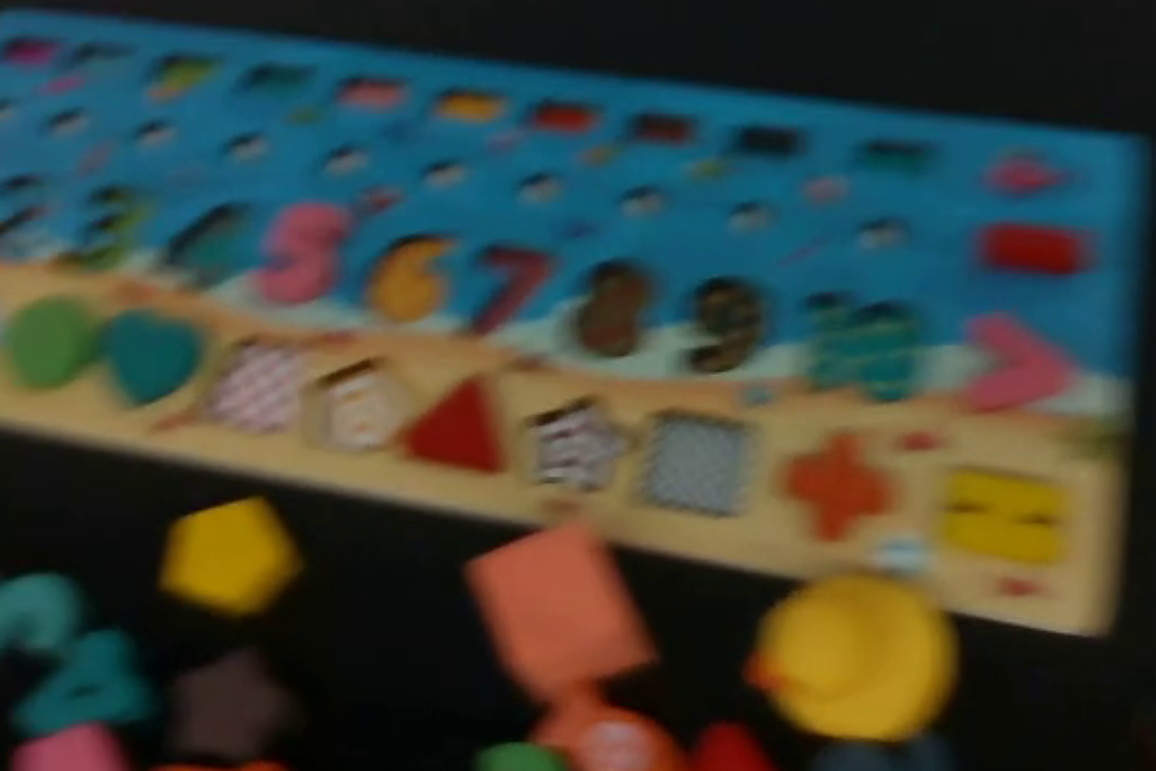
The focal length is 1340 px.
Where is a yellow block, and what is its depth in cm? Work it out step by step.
Pixel: (232, 560)
Endpoints: (162, 579), (293, 543)
Size in pixels = sqrt((293 - 162)^2 + (579 - 543)^2) = 136 px
Actual size ≈ 4.1 cm
Distance from the camera = focal length * actual size / size in pixels = 1340 * 4.1 / 136 = 40.4 cm
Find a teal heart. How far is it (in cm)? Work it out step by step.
Pixel: (152, 350)
Endpoints: (112, 370), (195, 328)
Size in pixels = sqrt((195 - 112)^2 + (370 - 328)^2) = 93 px
Actual size ≈ 2.9 cm
Distance from the camera = focal length * actual size / size in pixels = 1340 * 2.9 / 93 = 41.8 cm
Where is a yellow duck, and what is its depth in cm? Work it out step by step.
Pixel: (856, 651)
Endpoints: (847, 738), (858, 576)
Size in pixels = sqrt((858 - 847)^2 + (738 - 576)^2) = 162 px
Actual size ≈ 4.2 cm
Distance from the camera = focal length * actual size / size in pixels = 1340 * 4.2 / 162 = 34.7 cm
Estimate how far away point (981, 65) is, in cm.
44.2
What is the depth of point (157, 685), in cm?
38.9
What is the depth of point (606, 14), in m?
0.472
